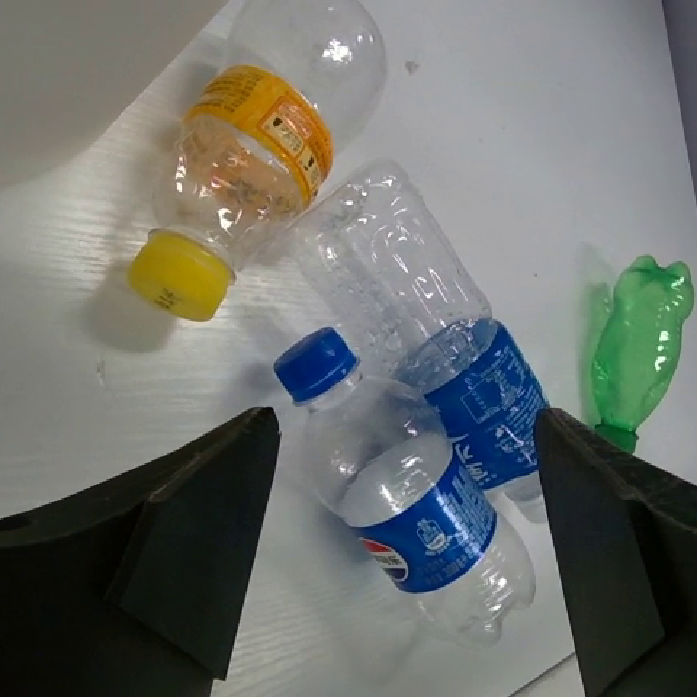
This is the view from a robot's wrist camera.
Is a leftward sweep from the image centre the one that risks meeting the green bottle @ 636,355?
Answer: no
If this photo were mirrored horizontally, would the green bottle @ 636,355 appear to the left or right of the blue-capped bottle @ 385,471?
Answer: left
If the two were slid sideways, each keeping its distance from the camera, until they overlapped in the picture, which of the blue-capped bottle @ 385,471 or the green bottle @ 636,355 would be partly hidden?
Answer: the green bottle
